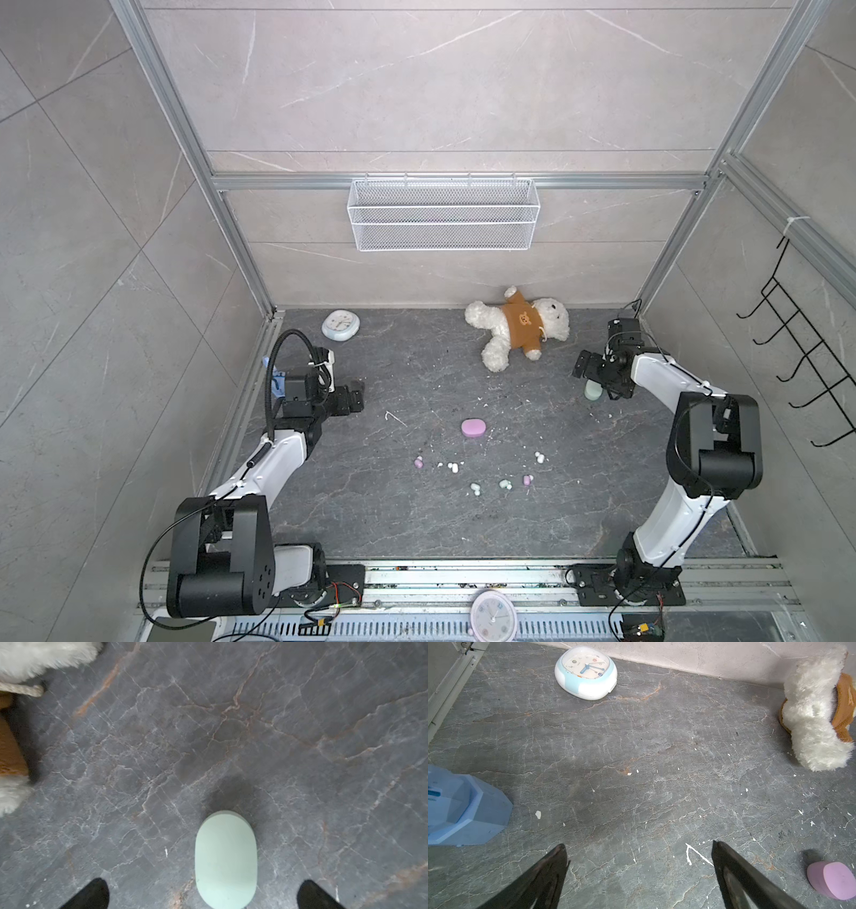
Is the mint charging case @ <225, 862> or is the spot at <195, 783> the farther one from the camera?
spot at <195, 783>
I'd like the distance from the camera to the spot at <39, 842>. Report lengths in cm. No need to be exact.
17
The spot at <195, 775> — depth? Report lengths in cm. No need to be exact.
15
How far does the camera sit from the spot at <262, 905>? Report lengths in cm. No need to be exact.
15
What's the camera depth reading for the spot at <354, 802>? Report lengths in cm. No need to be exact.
14
